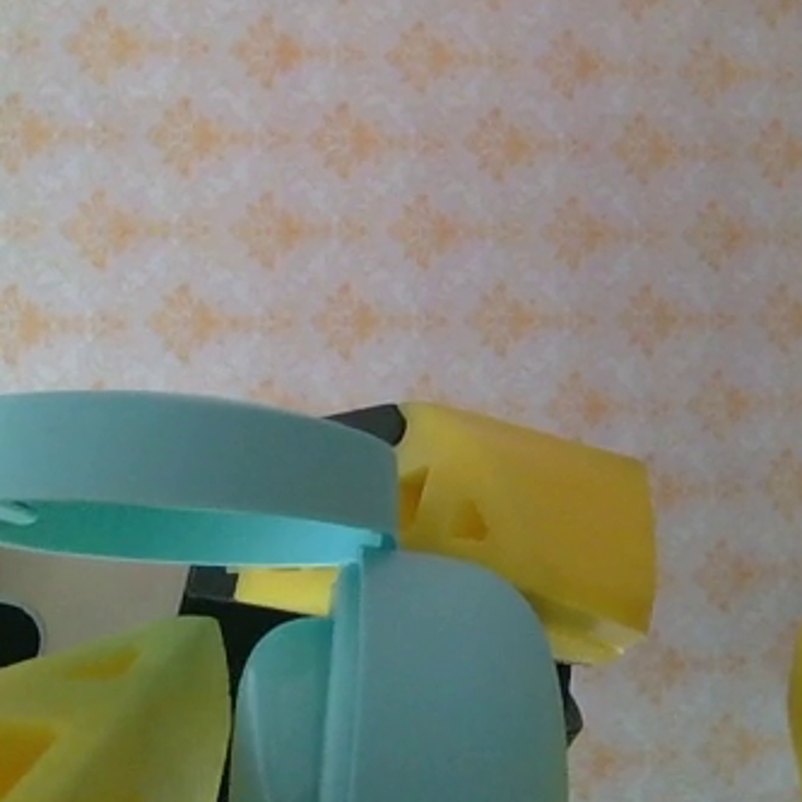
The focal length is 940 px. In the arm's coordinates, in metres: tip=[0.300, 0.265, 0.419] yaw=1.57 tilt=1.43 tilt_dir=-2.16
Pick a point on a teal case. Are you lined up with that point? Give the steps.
Teal case: pixel (413, 723)
Going straight down, the gripper lands at: (582, 656)
Gap right in the image ≈ 0.030 m (as if seen from straight overhead; perspective puts the point's pixel left of the landing spot)
Gap up in the image ≈ 0.003 m
Image right, in the arm's axes = (cos(yaw), sin(yaw)) = (cos(1.57), sin(1.57)) = (0.001, 1.000)
Image up, in the arm's axes = (-sin(yaw), cos(yaw)) = (-1.000, 0.001)
Move = gap right · image right + gap up · image up = 0.030 · (0.001, 1.000) + 0.003 · (-1.000, 0.001) = (-0.003, 0.030) m
Goal = tip + move = (0.300, 0.265) + (-0.003, 0.030) = (0.297, 0.295) m
Length of the move = √((-0.003)² + 0.030²) = 0.030 m
Lined up (within 0.02 m)? 0.030 ≥ 0.02, so no
